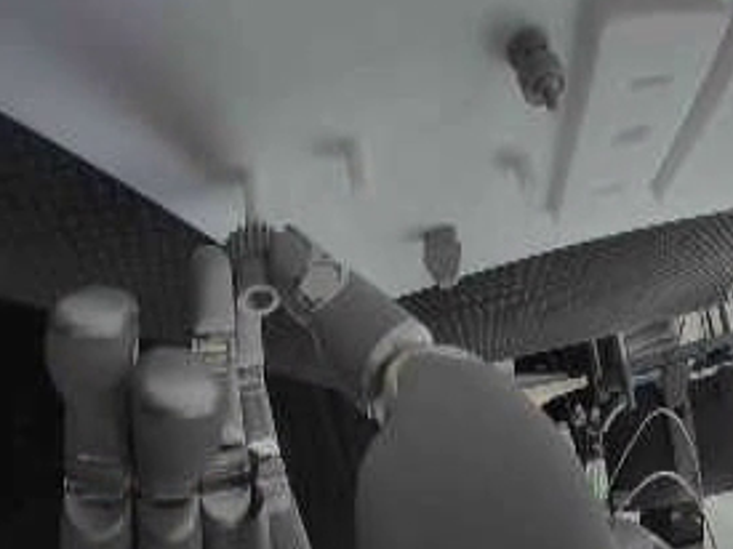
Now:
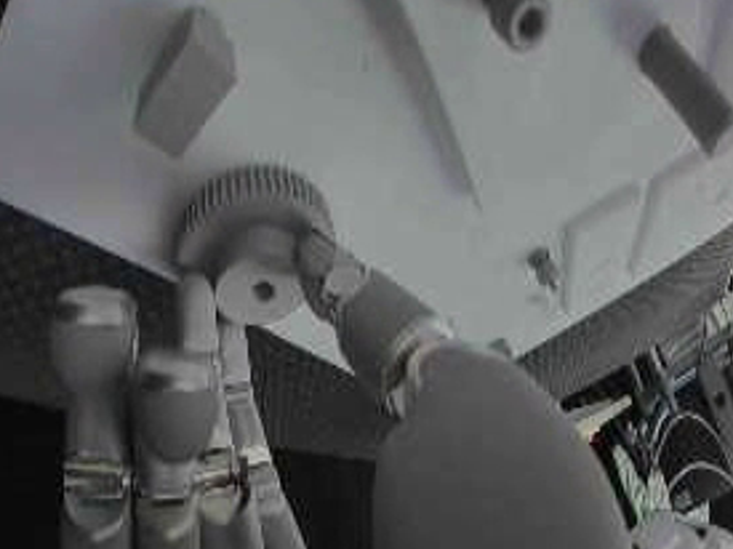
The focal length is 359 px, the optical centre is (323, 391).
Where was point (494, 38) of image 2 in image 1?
moved
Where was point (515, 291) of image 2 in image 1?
[477, 127]
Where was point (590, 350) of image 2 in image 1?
[566, 302]
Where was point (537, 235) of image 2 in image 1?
out of view
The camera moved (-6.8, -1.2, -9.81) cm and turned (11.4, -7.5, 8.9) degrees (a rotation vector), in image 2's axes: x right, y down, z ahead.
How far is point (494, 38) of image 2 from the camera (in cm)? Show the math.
In image 1: it moved, so can't triangulate
Depth ≈ 7.3 cm
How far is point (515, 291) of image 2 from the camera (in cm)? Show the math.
In image 1: (477, 127)
Lens distortion: too large to triangulate
Depth ≈ 22.0 cm
